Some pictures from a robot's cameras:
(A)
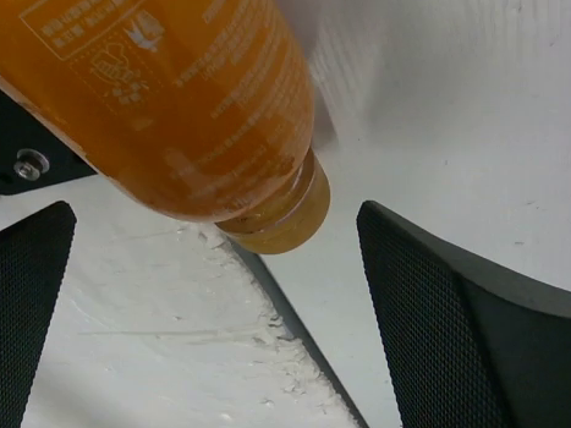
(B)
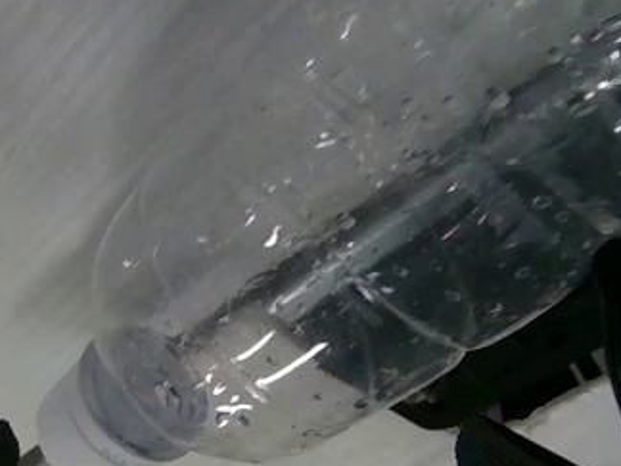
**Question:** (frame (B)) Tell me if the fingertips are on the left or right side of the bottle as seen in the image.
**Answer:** Left

